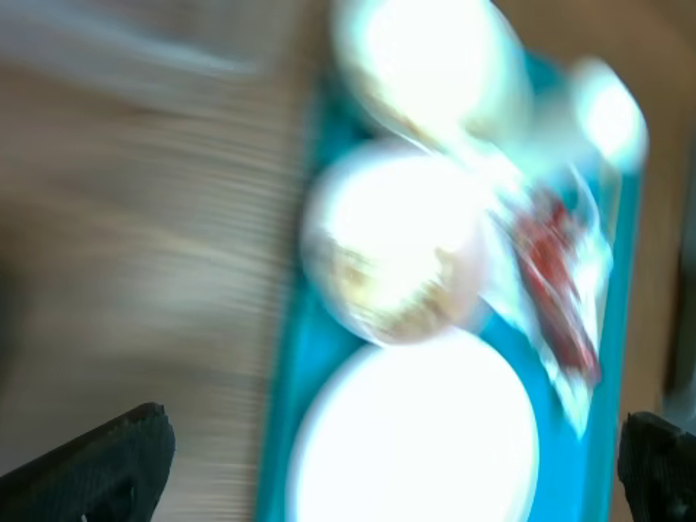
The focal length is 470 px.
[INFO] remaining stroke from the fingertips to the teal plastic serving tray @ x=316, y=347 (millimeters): 167
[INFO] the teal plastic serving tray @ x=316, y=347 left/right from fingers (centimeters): 5 left
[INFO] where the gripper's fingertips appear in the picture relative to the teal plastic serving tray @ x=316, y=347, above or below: below
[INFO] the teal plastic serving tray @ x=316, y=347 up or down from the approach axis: down
